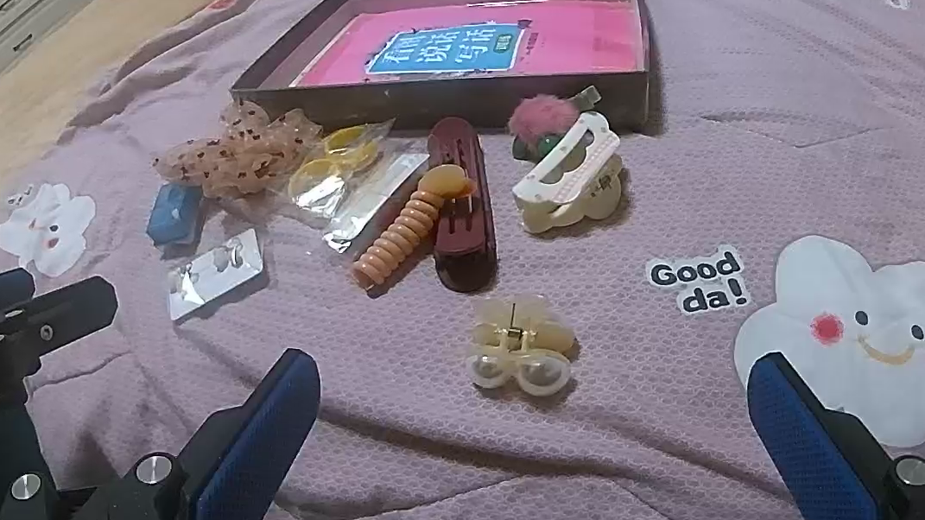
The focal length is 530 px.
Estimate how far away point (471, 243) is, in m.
0.253
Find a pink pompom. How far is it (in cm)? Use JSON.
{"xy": [540, 117], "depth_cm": 30.1}
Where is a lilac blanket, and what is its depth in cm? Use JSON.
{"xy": [866, 183], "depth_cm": 27.4}
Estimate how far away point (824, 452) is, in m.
0.074
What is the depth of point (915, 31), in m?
0.404
